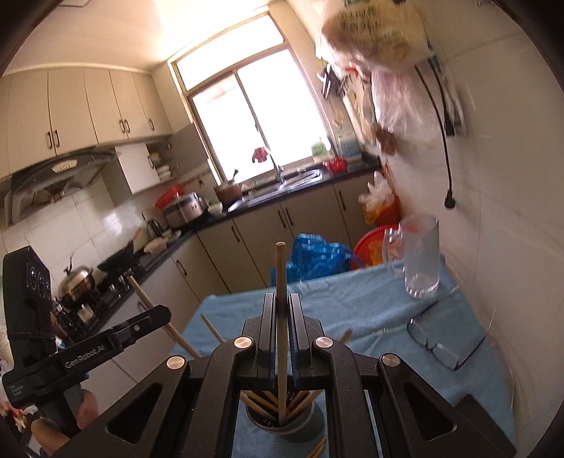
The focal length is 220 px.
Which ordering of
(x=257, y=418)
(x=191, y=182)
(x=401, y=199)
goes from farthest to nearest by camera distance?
1. (x=191, y=182)
2. (x=401, y=199)
3. (x=257, y=418)

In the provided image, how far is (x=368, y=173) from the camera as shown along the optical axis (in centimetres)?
121.7

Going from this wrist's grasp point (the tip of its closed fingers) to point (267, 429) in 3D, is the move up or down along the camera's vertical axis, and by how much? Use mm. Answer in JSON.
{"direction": "down", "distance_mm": 173}

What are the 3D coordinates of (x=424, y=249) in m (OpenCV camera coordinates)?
(0.263, 0.012, 0.326)

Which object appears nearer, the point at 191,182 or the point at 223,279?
the point at 223,279

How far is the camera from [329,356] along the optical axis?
69 millimetres

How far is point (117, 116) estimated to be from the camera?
1126 mm

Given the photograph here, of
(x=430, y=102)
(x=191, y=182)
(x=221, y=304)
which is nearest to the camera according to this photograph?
(x=430, y=102)

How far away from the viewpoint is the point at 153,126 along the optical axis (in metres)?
1.53

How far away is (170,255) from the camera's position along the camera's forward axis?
1.31 meters

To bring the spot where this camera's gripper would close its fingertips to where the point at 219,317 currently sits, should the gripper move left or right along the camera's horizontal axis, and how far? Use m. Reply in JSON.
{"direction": "left", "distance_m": 0.164}

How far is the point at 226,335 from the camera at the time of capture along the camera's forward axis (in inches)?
19.21

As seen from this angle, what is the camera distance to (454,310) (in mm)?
287

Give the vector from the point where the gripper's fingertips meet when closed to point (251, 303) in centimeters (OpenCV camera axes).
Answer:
(-7.3, 12.8, 44.3)

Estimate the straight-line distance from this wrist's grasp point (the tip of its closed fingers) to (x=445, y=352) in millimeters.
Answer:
315

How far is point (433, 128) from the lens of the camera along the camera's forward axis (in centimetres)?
37.9

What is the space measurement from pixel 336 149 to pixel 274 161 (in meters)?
0.53

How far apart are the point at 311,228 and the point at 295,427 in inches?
52.09

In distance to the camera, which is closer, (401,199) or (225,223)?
(401,199)

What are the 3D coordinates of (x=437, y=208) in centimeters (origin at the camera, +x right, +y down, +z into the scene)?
(53.8, -12.0, 58.1)

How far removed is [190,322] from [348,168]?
127.7 centimetres

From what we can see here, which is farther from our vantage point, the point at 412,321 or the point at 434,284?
the point at 434,284

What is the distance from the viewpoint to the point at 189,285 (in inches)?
55.72

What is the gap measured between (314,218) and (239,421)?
4.177 ft

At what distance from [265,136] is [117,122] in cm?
131.8

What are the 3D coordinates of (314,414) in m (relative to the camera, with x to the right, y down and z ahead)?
(0.045, 0.210, 0.203)

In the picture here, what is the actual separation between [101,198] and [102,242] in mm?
379
